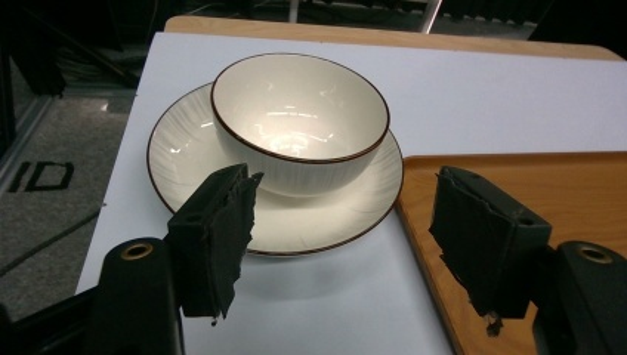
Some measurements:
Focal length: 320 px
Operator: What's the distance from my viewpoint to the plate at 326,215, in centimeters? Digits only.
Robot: 22.6
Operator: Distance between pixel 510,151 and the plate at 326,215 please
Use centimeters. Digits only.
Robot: 21.9
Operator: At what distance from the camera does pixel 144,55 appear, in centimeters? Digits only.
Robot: 131.3
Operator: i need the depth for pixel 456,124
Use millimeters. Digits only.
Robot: 338
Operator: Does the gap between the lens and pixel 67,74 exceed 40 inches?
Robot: yes
